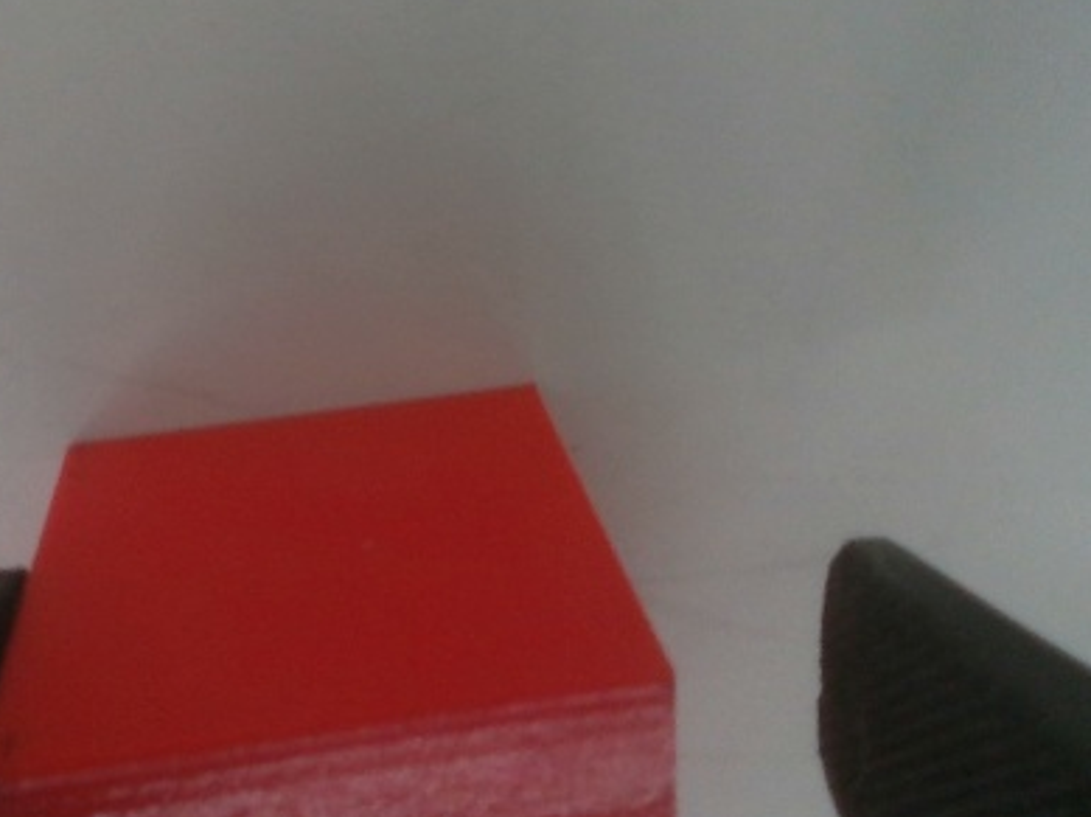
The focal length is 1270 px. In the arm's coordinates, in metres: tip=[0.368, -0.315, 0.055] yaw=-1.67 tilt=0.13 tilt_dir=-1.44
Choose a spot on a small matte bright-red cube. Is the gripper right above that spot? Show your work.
Small matte bright-red cube: pixel (335, 649)
Where the gripper would land: (460, 643)
Error right in the picture: about -0.012 m
Error up in the picture: about 0.012 m
Picture right, in the arm's axes = (cos(yaw), sin(yaw)) = (cos(-1.67), sin(-1.67)) = (-0.099, -0.995)
Picture up, in the arm's axes = (-sin(yaw), cos(yaw)) = (0.995, -0.099)
Move = error right * picture right + error up * picture up = -0.012 * (-0.099, -0.995) + 0.012 * (0.995, -0.099) = (0.013, 0.011) m
Target = tip + move = (0.368, -0.315) + (0.013, 0.011) = (0.381, -0.304) m
Distance to move = sqrt(0.013^2 + 0.011^2) = 0.017 m
Lined up (within 0.02 m)? 0.017 < 0.02, so yes
